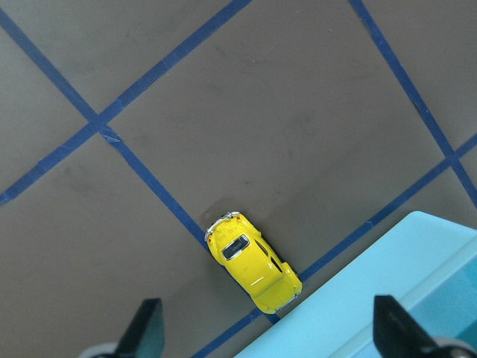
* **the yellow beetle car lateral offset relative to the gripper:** 1.5 centimetres to the left
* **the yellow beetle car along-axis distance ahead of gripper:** 13.7 centimetres
